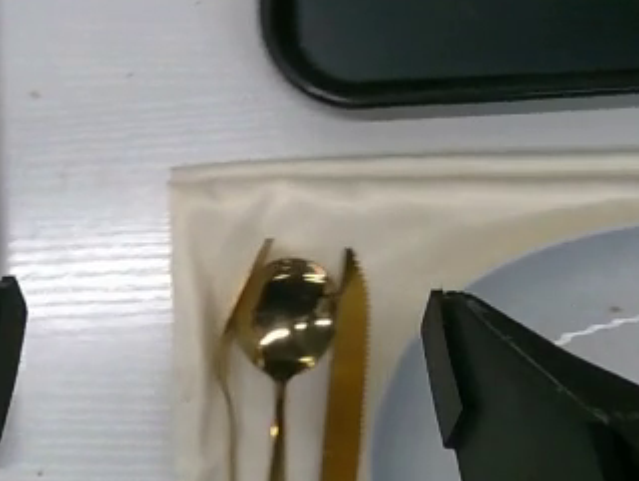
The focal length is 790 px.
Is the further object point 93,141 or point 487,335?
point 93,141

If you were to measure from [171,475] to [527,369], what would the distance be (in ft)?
0.76

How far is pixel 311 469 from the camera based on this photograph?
12.03 inches

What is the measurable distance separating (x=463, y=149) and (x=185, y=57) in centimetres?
11.9

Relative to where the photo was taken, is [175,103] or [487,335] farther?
[175,103]

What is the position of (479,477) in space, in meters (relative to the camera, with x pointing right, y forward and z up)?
(0.025, 0.128, -0.037)

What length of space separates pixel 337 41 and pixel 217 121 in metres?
0.06

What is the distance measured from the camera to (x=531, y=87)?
1.038ft

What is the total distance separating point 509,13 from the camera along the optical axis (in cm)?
32.7

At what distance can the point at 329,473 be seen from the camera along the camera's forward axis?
305 millimetres

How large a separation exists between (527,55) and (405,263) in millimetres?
100

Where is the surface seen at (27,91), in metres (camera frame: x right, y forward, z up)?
(-0.121, 0.315, 0.062)

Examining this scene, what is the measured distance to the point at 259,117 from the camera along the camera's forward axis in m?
0.32

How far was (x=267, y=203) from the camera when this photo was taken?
1.011 ft

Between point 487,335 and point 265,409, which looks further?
point 265,409

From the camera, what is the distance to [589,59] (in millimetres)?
327

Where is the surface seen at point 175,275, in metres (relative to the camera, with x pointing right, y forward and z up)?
(-0.057, 0.306, -0.014)

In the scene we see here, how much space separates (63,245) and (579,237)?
0.648 ft

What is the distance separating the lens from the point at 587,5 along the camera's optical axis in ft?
1.08

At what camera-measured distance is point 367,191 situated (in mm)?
312

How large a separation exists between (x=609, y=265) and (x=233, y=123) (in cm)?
15.4
